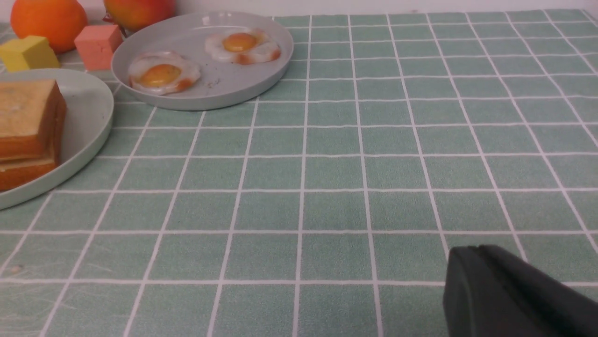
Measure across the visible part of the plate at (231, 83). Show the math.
Physical span ~ 18.1 cm
Edge pixels: (111, 68), (291, 54)
Apparent span = sqrt((291 - 111)**2 + (68 - 54)**2) = 181 px
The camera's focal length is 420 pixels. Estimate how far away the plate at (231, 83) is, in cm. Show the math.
Distance from the camera = focal length * physical span / apparent span = 420 * 18.1 / 181 = 42.0 cm
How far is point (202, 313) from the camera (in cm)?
24.6
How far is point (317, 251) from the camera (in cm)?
27.4
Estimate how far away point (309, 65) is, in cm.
45.1
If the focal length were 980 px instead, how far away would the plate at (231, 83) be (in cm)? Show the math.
Distance from the camera = focal length * physical span / apparent span = 980 * 18.1 / 181 = 98.0 cm
